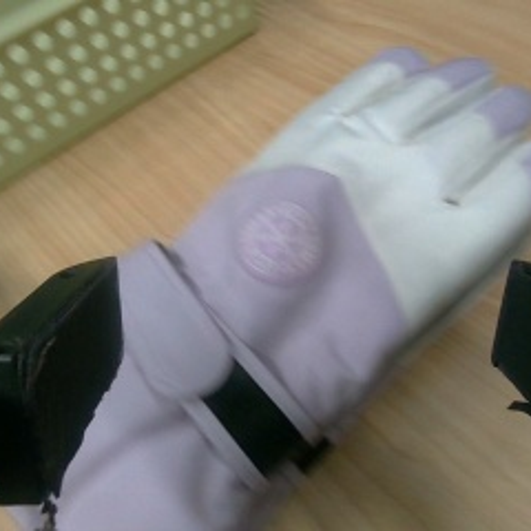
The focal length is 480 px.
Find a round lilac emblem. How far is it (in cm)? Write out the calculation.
Location: (282, 237)
Opposite edges: (243, 262), (317, 225)
Apparent size = sqrt((317 - 243)^2 + (262 - 225)^2) = 83 px
Real size: about 2.8 cm
Depth = focal length * real size / apparent size = 480 * 2.8 / 83 = 16.2 cm
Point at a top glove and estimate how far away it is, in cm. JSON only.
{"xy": [366, 209], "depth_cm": 17.2}
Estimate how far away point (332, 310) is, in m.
0.158
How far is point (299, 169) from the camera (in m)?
0.175
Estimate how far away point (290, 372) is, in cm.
15.3
